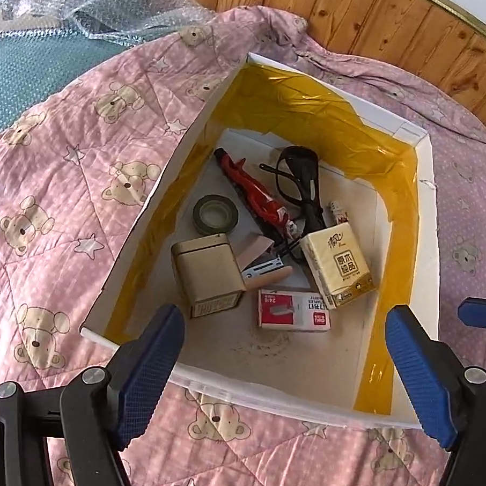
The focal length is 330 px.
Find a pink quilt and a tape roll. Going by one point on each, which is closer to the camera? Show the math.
Pink quilt: at (29, 231), depth ≈ 26.9 cm
Tape roll: at (214, 214), depth ≈ 33.7 cm
Comparison: 26.9 < 33.7
Closer: pink quilt
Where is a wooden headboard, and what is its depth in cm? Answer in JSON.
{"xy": [363, 8], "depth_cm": 47.8}
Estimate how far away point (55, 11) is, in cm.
41.0
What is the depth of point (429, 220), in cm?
27.4
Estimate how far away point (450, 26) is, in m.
0.450
